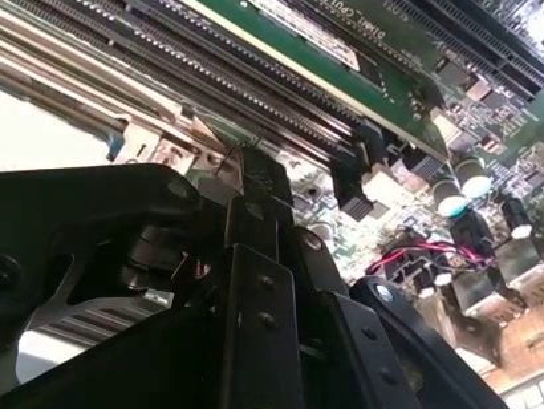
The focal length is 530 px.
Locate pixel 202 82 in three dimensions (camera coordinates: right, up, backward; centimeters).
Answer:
(-1.8, 3.1, -13.3)

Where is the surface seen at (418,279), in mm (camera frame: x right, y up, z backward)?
(49, -25, -180)

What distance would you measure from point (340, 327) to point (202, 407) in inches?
1.23

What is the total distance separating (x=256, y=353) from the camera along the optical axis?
75 millimetres

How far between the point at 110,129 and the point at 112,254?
50 millimetres

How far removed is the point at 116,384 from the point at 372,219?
0.119m

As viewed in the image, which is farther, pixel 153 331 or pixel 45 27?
pixel 45 27

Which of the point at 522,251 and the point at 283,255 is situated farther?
the point at 522,251

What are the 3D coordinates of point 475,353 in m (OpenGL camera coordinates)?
(0.066, -0.049, -0.177)

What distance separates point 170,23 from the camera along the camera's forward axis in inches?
4.78

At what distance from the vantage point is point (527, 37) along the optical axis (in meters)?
0.131

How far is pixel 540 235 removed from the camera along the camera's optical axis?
170 mm

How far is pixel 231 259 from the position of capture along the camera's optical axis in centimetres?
9.4

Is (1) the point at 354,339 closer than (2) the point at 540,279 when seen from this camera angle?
Yes

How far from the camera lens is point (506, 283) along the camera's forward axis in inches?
6.85

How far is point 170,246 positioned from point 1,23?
0.069 meters

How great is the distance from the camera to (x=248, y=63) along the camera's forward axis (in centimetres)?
13.1

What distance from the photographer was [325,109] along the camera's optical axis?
0.140m

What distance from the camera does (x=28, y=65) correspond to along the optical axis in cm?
12.7

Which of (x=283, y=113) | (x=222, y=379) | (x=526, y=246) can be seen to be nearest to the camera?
(x=222, y=379)

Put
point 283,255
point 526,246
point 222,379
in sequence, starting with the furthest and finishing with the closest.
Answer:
point 526,246, point 283,255, point 222,379

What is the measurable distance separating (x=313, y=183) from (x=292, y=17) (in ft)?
0.205

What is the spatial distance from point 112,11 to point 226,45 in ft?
0.091
